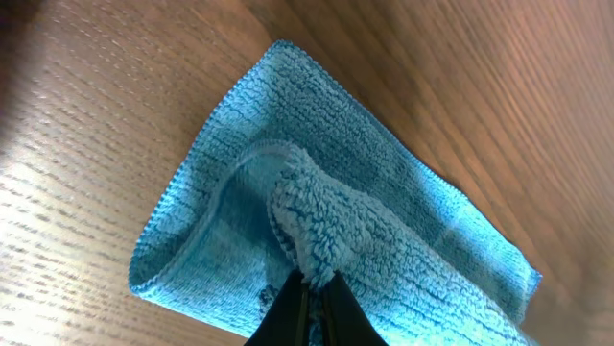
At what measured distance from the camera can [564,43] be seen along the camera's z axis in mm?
215

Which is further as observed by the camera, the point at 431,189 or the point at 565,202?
the point at 565,202

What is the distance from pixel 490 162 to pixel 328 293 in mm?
182

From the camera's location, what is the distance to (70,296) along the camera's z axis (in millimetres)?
118

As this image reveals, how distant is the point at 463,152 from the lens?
0.195 metres

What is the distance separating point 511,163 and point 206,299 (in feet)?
0.709

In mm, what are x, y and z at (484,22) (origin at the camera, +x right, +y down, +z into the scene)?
(101, -87, 178)

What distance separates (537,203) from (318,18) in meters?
0.229

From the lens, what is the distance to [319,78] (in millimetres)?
141

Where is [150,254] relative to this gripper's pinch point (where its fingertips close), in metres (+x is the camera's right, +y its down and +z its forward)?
(-0.061, -0.003, 0.025)

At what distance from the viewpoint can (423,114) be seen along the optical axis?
17.4cm

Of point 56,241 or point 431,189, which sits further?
point 431,189

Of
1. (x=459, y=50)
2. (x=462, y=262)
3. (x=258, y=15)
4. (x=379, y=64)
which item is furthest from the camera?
(x=462, y=262)

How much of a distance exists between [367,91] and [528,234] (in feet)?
0.648

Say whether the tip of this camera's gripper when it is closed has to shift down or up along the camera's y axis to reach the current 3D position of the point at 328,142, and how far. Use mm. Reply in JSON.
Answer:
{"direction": "up", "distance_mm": 49}

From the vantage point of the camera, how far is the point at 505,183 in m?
0.221

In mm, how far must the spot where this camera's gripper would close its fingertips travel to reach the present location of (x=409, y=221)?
105

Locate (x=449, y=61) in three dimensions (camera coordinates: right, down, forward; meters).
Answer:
(0.079, -0.063, 0.174)

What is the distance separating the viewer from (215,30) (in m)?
0.119

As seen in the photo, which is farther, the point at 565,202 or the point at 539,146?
the point at 565,202

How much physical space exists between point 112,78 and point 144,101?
0.012 metres

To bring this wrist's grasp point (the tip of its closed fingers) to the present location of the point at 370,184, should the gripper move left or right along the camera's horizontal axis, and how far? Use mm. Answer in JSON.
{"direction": "right", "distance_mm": 34}

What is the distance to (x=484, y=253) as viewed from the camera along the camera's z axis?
223 mm

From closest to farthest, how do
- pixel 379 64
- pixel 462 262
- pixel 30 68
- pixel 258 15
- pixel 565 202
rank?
1. pixel 30 68
2. pixel 258 15
3. pixel 379 64
4. pixel 462 262
5. pixel 565 202

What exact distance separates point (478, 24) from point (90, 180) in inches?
8.16

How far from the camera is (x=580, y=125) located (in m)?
0.248

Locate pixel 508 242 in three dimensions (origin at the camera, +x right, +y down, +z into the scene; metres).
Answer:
(0.154, 0.053, 0.237)
